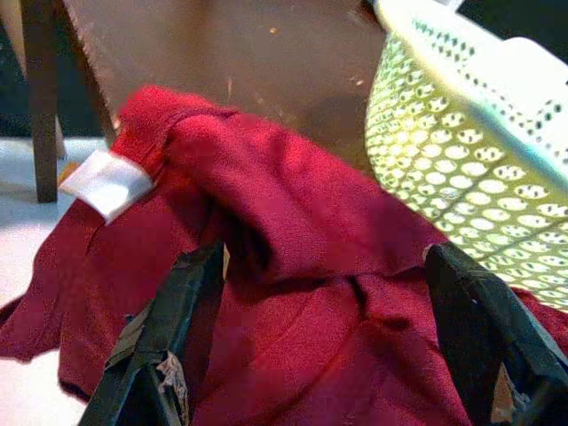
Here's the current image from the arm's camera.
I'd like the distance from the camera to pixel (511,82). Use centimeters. About 29.0 centimeters
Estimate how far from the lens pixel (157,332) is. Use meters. About 0.069 meters
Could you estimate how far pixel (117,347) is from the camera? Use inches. About 2.8 inches
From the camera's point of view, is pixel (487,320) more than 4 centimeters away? Yes
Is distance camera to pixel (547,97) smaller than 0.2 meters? No
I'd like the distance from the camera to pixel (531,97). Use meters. About 0.291 meters
